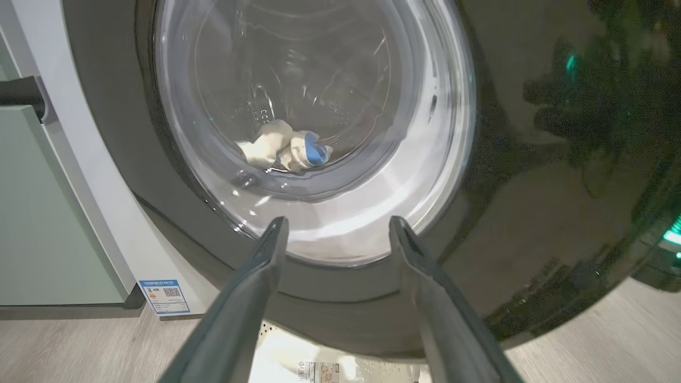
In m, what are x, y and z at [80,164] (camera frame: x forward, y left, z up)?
(0.363, 0.372, 0.032)

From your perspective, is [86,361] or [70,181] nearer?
[70,181]

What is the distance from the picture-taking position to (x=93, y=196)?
388 millimetres

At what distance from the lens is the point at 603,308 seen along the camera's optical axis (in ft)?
2.234

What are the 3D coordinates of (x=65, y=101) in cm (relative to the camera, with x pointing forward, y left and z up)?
(31.8, 35.1, 11.0)

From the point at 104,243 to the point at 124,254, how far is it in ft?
0.116

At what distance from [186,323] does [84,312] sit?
259mm

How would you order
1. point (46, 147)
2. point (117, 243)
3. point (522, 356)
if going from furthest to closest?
point (522, 356) → point (117, 243) → point (46, 147)

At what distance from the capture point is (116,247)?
446 millimetres

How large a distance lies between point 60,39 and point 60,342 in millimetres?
629

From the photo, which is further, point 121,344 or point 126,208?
point 121,344

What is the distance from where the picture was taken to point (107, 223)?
0.415 meters

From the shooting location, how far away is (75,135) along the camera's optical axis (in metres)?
0.341

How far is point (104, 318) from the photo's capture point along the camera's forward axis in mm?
578

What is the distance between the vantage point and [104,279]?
0.467m

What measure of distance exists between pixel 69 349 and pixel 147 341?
15.9 centimetres

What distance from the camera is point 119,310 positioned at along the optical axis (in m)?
0.594

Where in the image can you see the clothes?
(288,148)
